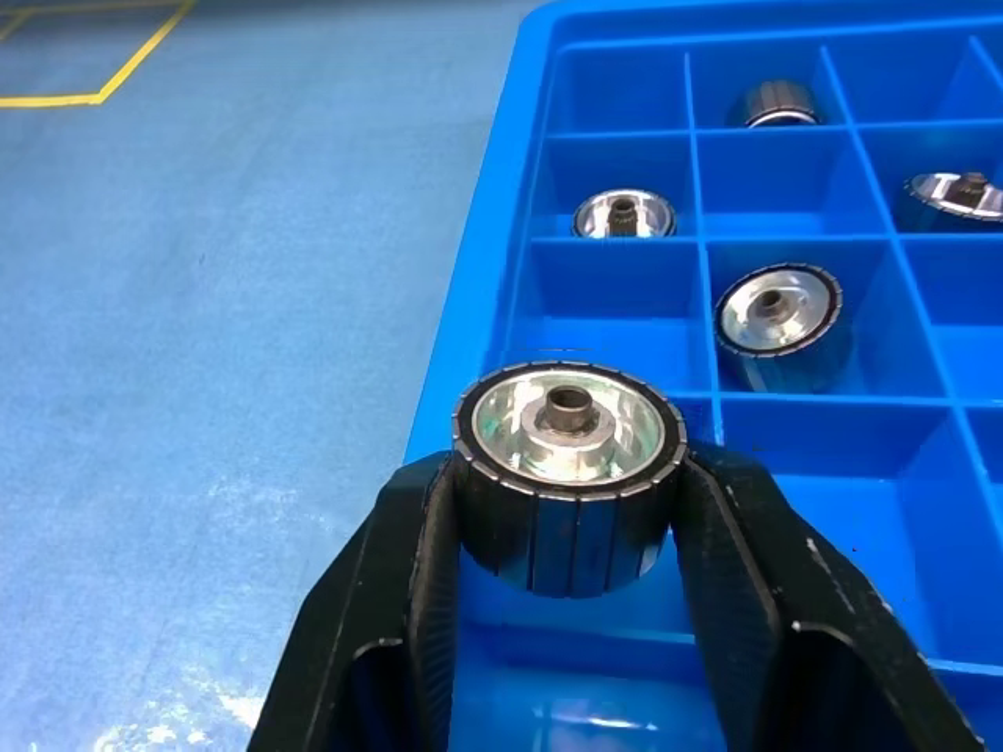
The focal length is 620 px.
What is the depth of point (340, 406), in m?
0.212
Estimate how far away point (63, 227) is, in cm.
29.4
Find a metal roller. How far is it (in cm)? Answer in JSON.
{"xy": [569, 450], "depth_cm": 9.3}
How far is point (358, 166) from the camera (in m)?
0.302
